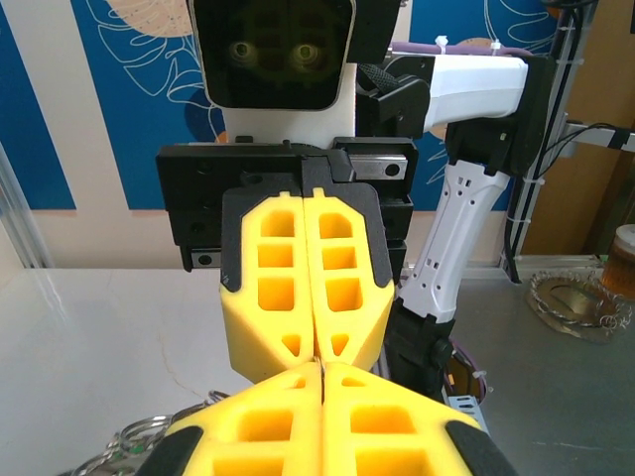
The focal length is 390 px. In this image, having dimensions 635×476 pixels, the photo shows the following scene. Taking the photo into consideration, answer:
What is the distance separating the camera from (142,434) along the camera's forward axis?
51.6 centimetres

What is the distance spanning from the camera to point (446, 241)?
0.460 meters

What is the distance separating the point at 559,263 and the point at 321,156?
2.828 feet

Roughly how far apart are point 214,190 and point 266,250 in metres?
0.042

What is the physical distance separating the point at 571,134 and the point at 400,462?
749mm

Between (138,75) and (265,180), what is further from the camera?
(138,75)

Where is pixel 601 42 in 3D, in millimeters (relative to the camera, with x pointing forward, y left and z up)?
(682, -500, 345)

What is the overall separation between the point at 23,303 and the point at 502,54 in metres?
0.885

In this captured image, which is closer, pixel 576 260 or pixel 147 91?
pixel 147 91

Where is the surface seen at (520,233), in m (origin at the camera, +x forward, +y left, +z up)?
(0.766, -0.399, 0.008)

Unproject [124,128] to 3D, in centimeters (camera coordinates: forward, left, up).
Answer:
(71.2, 35.6, 20.1)

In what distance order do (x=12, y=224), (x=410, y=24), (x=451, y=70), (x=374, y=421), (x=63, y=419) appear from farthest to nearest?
1. (x=12, y=224)
2. (x=410, y=24)
3. (x=63, y=419)
4. (x=451, y=70)
5. (x=374, y=421)

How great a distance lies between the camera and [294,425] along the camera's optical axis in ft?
0.216

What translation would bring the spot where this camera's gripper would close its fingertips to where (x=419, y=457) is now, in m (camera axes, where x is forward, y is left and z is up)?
(-0.034, -0.014, 0.001)

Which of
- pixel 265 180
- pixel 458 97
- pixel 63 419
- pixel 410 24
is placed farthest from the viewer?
pixel 410 24

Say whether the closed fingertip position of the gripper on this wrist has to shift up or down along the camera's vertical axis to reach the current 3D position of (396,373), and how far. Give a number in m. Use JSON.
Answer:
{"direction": "down", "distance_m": 0.151}

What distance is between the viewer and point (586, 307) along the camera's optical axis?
27.55 inches

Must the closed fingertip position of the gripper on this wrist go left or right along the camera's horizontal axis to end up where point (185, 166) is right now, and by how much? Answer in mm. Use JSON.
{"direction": "left", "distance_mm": 49}

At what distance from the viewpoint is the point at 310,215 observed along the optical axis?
0.125m

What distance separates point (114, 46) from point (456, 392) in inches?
30.35

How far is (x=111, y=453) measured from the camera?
480 mm

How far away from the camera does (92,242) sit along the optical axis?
839 mm

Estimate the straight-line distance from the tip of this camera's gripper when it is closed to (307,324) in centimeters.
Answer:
1.7

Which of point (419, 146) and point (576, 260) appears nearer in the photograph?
point (419, 146)

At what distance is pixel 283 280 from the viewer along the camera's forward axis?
0.112 metres

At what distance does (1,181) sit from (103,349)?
0.407 m

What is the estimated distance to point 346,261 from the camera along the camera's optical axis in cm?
12.2
